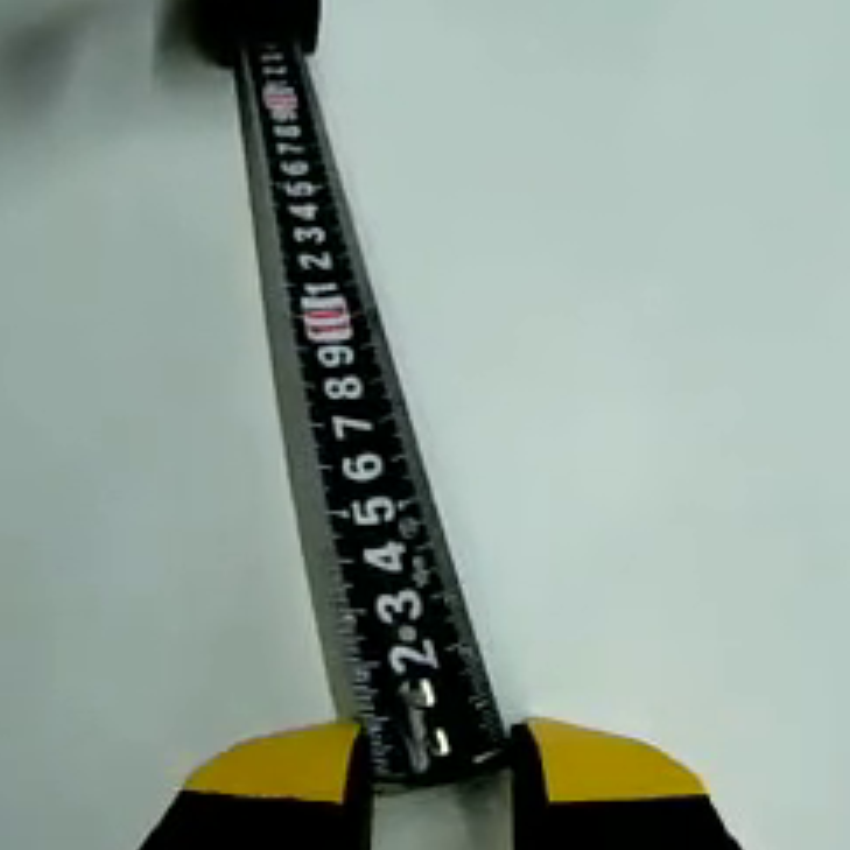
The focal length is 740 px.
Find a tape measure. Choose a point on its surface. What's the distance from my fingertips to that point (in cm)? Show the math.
Where the fingertips would meet: at (468, 689), depth ≈ 12.5 cm
Tape measure: at (404, 638), depth ≈ 12.1 cm
Forward = object depth - fingertip depth = 12.1 - 12.5 = -0.4 cm
Right of the fingertips ≈ -1.1 cm
Down from the fingertips ≈ -1.3 cm
Straight-line distance = sqrt(forward^2 + right^2 + down^2) = sqrt((-0.4)^2 + (-1.1)^2 + (-1.3)^2) = 1.7 cm
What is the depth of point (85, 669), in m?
0.129
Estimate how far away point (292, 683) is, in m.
0.131
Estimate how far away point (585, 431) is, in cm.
16.6
